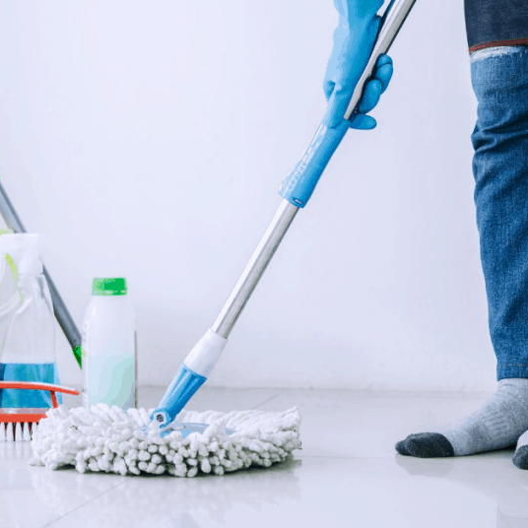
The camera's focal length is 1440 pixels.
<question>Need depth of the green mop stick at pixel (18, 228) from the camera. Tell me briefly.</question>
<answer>2.16 meters from the camera.</answer>
